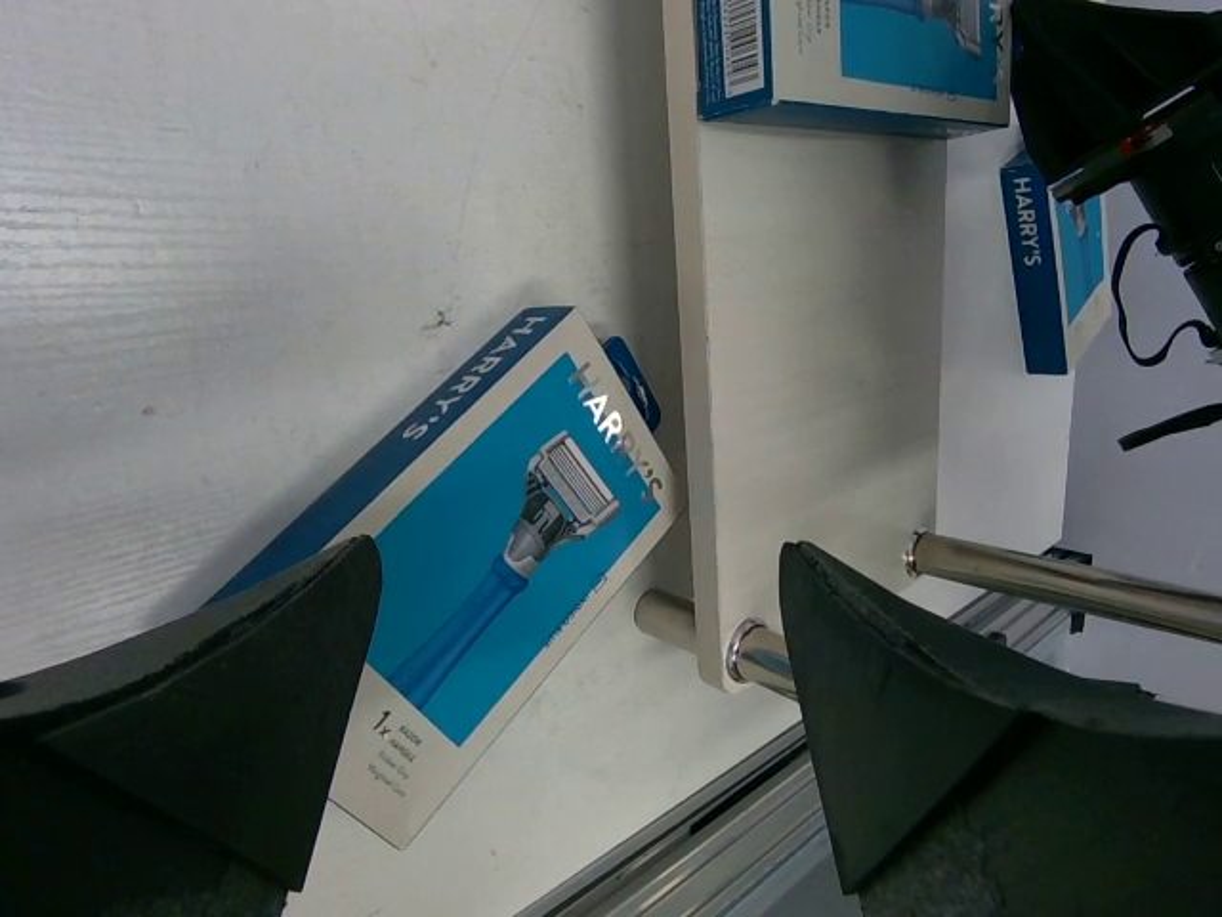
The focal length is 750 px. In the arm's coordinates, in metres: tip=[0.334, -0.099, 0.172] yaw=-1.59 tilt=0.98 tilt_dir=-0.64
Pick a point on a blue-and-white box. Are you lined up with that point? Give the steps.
Blue-and-white box: at (516, 497)
Spot straight below the gripper: (311, 466)
Offset right in the image ≈ 0.065 m
Offset up in the image ≈ -0.014 m
Image right, in the arm's axes = (cos(yaw), sin(yaw)) = (cos(-1.59), sin(-1.59)) = (-0.019, -1.000)
Image up, in the arm's axes = (-sin(yaw), cos(yaw)) = (1.000, -0.019)
Move = offset right × image right + offset up × image up = 0.065 × (-0.019, -1.000) + (-0.014) × (1.000, -0.019) = (-0.015, -0.065) m
New position = tip + move = (0.334, -0.099) + (-0.015, -0.065) = (0.319, -0.164) m
Length of the move = √((-0.015)² + (-0.065)²) = 0.067 m
Lined up (within 0.02 m)? 0.067 ≥ 0.02, so no
